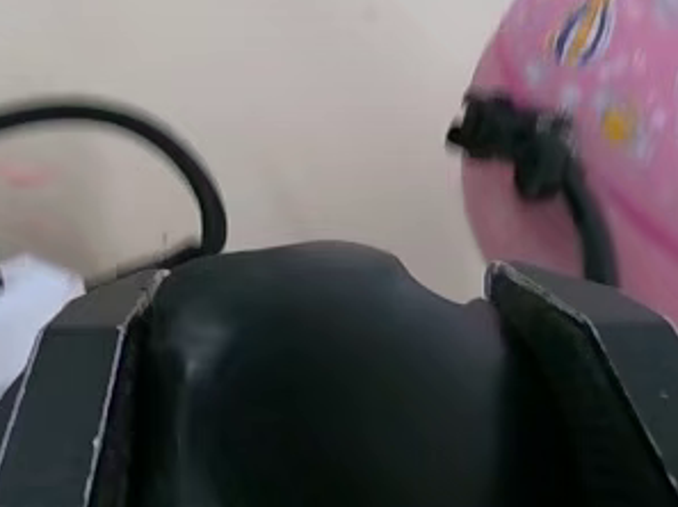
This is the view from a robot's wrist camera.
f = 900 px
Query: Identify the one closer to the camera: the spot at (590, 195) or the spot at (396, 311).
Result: spot at (396, 311)
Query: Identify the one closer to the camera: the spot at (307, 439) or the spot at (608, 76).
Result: spot at (307, 439)
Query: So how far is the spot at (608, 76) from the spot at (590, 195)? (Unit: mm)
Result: 40
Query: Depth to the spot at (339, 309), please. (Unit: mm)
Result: 79
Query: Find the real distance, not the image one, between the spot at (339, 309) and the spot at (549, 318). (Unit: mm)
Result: 19
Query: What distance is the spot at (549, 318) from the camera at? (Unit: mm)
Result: 81
